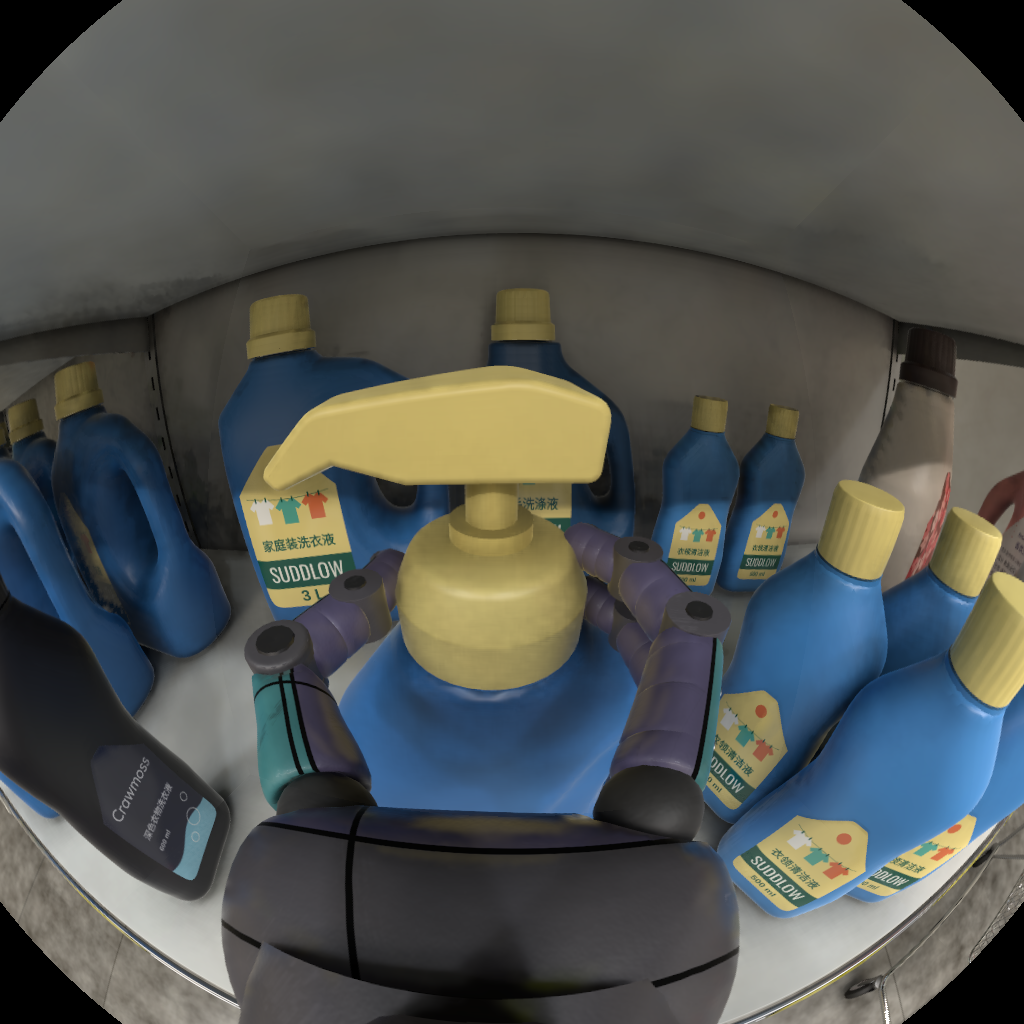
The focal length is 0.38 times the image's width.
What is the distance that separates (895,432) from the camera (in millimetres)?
213

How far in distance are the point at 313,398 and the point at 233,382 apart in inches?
10.30

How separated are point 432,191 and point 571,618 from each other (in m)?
0.31

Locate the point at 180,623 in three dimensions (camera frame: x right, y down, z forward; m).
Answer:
(-0.343, 0.115, 0.286)

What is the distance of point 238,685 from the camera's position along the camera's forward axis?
28.6 centimetres

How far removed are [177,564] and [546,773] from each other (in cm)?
39.9

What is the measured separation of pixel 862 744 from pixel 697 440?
0.31 m

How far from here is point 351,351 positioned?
1.338ft

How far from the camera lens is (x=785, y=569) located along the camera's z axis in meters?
0.16

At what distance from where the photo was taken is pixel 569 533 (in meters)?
0.09

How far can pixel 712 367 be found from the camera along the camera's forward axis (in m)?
0.41

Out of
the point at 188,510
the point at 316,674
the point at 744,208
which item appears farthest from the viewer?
the point at 188,510

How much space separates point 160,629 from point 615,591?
44.9 cm

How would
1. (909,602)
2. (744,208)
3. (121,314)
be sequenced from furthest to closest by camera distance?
(121,314) > (744,208) > (909,602)

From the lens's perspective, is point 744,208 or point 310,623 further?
point 744,208

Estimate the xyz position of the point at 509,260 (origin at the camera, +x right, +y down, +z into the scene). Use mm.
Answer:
(-3, -279, 368)

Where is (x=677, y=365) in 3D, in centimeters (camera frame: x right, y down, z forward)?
(19.9, -17.7, 41.6)

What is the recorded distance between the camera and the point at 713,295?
14.79 inches

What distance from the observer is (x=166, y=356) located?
387 millimetres

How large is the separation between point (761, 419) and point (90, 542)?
82.5 centimetres

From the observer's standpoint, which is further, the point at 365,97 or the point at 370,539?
the point at 370,539

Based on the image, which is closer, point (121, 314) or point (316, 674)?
point (316, 674)

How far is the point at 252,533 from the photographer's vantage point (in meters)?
0.31
